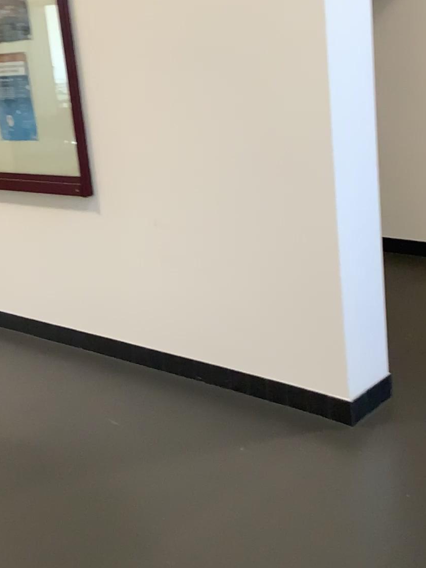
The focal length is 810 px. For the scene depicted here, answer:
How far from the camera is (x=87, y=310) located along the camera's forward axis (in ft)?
13.0

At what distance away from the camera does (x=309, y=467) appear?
282cm

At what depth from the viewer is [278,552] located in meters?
2.39

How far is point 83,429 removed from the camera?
127 inches

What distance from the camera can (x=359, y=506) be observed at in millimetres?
2578

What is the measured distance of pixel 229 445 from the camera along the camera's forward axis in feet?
9.92

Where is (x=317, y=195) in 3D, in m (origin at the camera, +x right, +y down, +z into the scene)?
(0.37, -0.31, 2.88)

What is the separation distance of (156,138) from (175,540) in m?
1.62

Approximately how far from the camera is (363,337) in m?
3.13

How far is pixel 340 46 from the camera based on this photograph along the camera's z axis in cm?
275

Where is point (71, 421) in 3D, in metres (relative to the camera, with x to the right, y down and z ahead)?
(-0.57, 0.55, 3.31)

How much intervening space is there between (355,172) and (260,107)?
42 centimetres

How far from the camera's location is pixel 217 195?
10.5 ft

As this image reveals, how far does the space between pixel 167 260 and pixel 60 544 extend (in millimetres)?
1360

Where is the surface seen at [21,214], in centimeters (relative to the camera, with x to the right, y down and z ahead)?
(-97, -35, 411)
